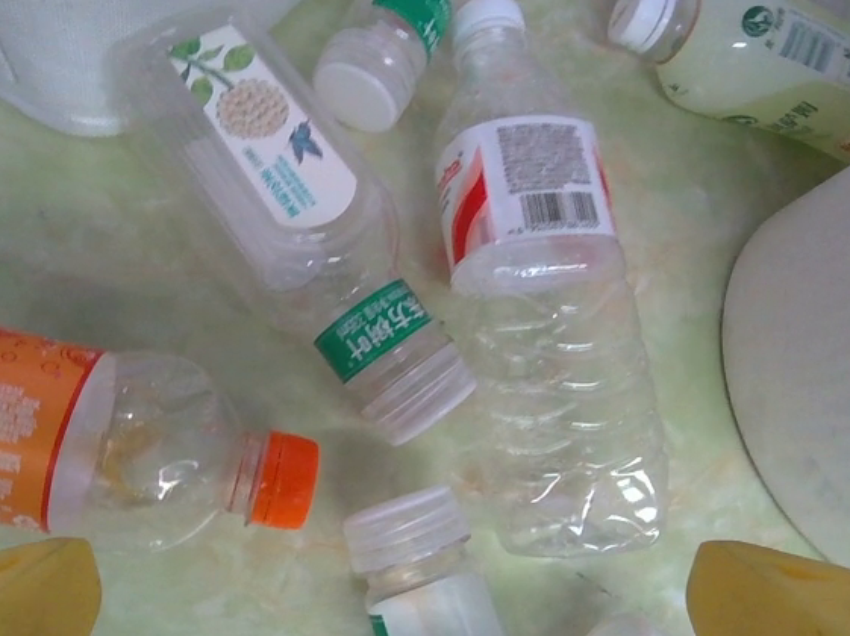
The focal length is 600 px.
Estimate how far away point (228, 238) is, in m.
0.20
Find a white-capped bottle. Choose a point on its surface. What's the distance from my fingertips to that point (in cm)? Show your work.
Where the fingertips would meet: pixel (391, 533), depth ≈ 9.5 cm
White-capped bottle: pixel (544, 364), depth ≈ 22.9 cm
Ahead = object depth − fingertip depth = 22.9 − 9.5 = 13.4 cm
Right of the fingertips ≈ 6.0 cm
Down from the fingertips ≈ -2.3 cm
Straight-line distance = √(ahead² + right² + down²) = √(13.4² + 6.0² + (-2.3)²) = 14.9 cm
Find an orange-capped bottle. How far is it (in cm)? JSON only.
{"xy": [128, 439], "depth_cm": 16.9}
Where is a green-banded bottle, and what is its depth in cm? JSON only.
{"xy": [287, 212], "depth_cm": 18.9}
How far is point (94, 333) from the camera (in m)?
0.22
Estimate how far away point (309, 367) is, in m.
0.24
